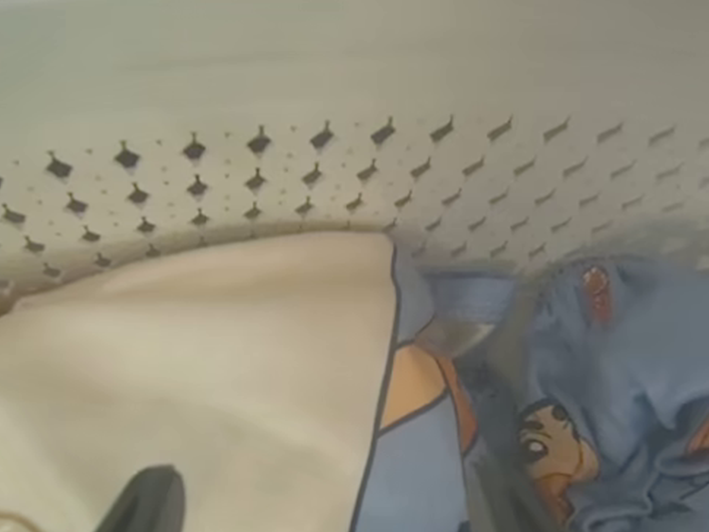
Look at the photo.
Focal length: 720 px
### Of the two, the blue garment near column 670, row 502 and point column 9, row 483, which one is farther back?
blue garment near column 670, row 502

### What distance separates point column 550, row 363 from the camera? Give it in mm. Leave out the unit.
188

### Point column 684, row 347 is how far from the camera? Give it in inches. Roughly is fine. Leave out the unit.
7

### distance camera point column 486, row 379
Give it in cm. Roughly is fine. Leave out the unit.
20

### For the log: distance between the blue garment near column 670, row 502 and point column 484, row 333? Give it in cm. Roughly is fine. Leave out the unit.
6

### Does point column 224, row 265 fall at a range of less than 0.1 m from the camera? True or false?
False

